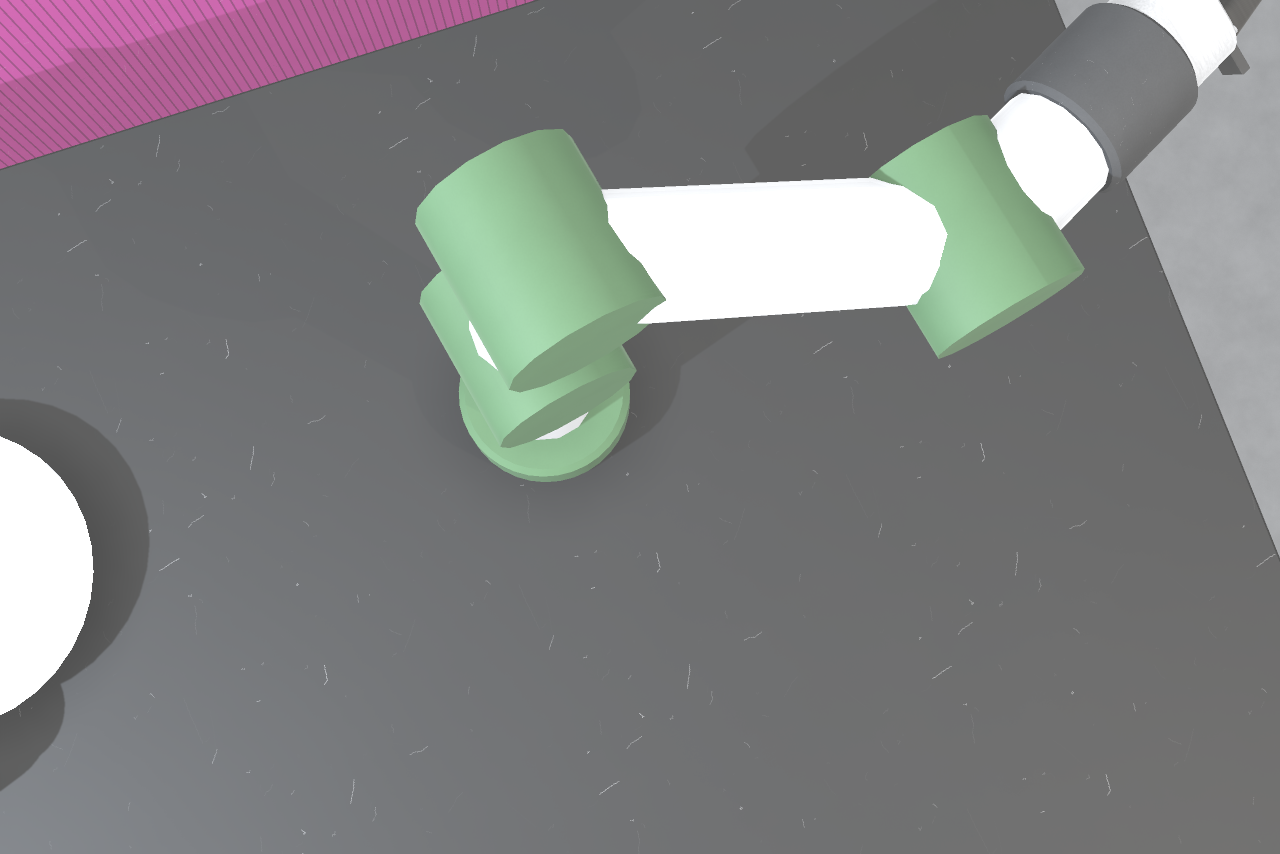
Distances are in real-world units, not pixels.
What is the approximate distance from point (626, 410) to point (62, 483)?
13.75 inches

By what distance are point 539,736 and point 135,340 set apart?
1.195 feet

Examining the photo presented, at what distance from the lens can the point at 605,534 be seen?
0.990 meters

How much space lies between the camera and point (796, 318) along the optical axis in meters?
1.013

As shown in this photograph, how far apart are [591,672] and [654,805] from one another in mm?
90

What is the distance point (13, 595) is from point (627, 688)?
38.9cm

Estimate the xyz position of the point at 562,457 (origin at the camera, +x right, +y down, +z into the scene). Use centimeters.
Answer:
(-4.8, 1.9, 96.3)

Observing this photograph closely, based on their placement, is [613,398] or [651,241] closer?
[651,241]

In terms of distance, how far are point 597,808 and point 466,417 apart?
25.5 cm

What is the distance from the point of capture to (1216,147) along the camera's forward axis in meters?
1.929

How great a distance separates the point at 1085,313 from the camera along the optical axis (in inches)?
39.95

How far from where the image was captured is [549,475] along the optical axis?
3.164 ft

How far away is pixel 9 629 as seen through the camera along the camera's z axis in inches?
38.37

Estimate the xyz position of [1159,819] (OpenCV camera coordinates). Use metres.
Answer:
(0.320, 0.242, 0.963)

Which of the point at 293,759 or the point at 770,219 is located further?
the point at 293,759

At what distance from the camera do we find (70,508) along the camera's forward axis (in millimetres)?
961

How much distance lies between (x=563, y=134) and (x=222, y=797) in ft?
1.643

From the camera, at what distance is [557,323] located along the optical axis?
659 millimetres

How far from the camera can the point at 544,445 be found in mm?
964

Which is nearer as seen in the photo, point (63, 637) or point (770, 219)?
point (770, 219)

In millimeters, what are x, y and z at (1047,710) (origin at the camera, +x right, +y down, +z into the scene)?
(254, 177, 973)
